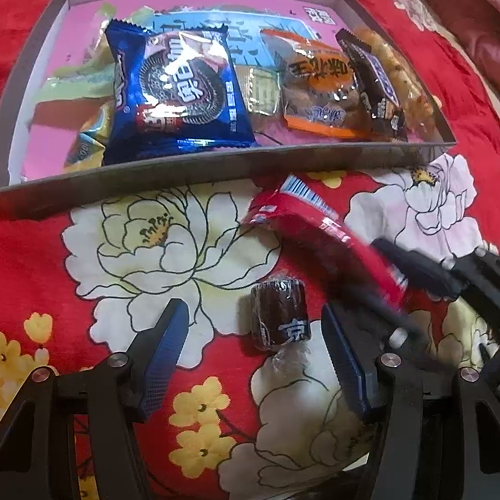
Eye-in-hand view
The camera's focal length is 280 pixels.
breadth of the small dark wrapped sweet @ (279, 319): 1.0 inches
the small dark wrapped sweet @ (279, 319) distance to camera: 4.4 inches
